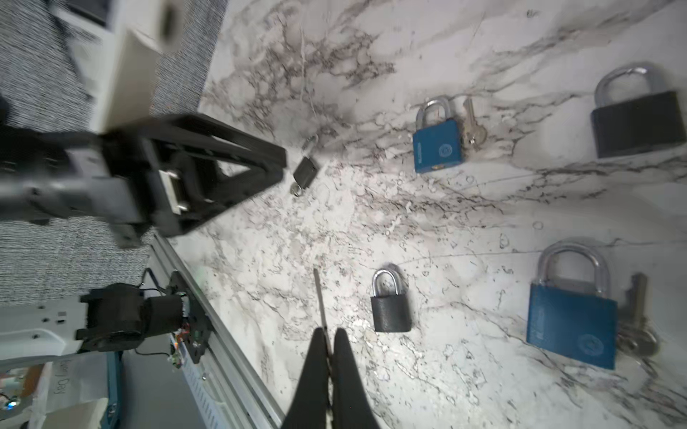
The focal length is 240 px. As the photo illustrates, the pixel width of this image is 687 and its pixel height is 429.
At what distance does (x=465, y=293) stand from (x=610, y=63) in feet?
0.557

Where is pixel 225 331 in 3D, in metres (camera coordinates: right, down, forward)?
(-0.169, 0.185, 0.377)

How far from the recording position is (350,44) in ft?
0.998

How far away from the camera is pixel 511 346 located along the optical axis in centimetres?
16.2

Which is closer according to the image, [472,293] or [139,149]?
[139,149]

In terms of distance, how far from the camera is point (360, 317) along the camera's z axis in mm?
236

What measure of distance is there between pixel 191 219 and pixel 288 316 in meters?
0.180

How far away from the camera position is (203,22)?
633 millimetres

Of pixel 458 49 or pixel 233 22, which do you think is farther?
pixel 233 22

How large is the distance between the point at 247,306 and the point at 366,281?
0.207 metres

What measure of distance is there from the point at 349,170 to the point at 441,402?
0.692ft

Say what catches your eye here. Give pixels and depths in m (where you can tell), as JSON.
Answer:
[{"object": "small black padlock", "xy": [389, 304], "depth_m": 0.207}, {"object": "thin metal key", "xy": [319, 296]}]

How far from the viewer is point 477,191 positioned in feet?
0.622

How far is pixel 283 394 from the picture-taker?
282 mm

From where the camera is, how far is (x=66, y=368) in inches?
24.65

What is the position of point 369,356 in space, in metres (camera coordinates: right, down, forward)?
(0.034, 0.132, 0.224)

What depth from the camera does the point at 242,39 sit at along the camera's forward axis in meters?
0.510

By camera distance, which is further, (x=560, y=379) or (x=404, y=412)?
(x=404, y=412)
